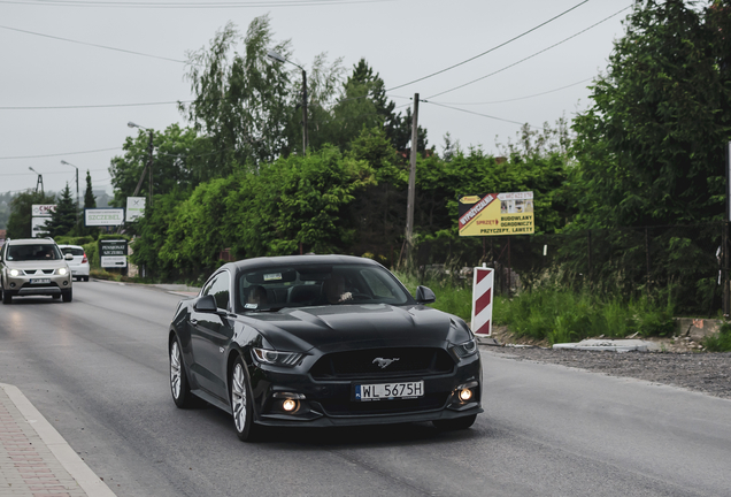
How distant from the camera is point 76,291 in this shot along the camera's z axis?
119 ft

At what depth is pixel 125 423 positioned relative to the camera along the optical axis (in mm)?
8836

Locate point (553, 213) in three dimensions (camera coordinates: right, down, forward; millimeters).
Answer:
(7122, -1329, 37500)

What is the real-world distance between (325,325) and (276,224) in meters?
27.2

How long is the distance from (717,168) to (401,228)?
17137 mm

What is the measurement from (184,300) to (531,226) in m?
12.8

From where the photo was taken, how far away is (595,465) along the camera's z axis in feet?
22.2

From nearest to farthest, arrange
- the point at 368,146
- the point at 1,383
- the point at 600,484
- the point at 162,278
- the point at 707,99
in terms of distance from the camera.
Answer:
the point at 600,484, the point at 1,383, the point at 707,99, the point at 368,146, the point at 162,278

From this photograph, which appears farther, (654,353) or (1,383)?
(654,353)

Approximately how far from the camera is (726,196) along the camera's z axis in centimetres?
1591

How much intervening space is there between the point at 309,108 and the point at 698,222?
152ft

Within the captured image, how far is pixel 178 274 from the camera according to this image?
1933 inches

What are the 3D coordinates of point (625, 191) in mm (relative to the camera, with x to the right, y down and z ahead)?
(5126, -1120, 19484)

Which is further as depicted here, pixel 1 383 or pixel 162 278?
pixel 162 278

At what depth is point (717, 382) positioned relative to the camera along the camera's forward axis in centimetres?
1086

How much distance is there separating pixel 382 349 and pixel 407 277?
1960cm

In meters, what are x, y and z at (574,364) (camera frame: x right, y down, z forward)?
(2.77, 1.54, 13.16)

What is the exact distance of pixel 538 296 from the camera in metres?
19.3

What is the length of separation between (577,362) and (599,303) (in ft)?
16.6

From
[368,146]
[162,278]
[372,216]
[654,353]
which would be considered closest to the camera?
[654,353]

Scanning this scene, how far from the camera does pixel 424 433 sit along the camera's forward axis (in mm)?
7961

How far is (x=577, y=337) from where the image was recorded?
55.9ft
